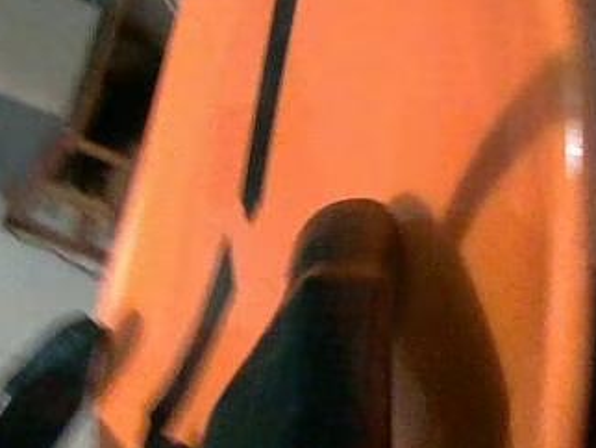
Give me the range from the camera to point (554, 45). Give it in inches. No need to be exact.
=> approx. 3 in
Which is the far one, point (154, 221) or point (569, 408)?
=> point (154, 221)
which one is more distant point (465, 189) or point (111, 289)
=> point (111, 289)
